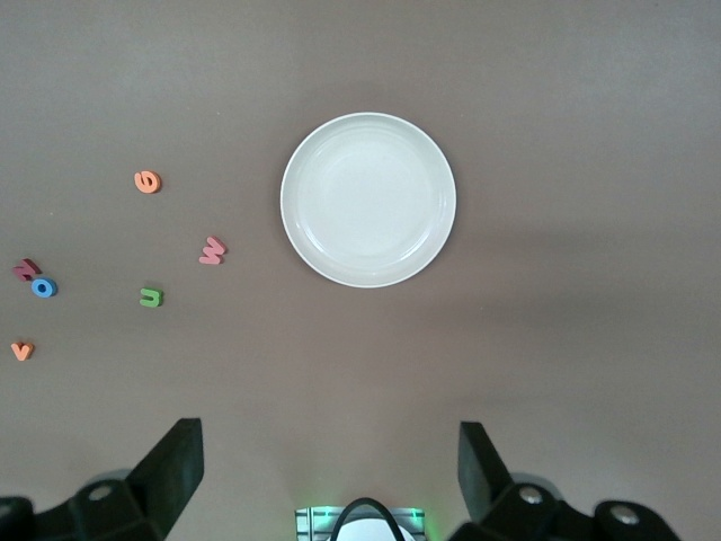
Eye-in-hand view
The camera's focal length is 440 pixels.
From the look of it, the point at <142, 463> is 11.9cm from the camera.
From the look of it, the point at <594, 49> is 46.6cm from the camera.
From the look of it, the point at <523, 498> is 10.2cm from the camera.
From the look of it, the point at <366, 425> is 61.6cm from the camera.
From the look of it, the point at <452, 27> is 46.0cm from the camera.
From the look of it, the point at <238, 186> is 51.2cm from the camera.
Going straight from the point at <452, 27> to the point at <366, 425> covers 51.0cm.
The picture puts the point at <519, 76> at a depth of 47.4cm.
